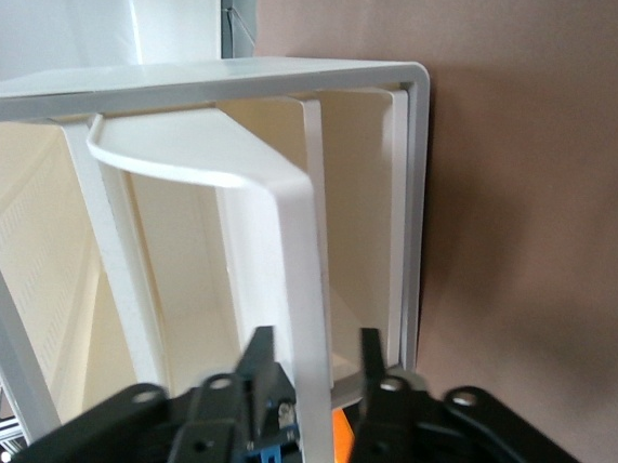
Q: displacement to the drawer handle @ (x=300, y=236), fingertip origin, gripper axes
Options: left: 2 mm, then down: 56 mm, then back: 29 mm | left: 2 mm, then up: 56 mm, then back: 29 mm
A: left: 2 mm, then up: 56 mm, then back: 29 mm
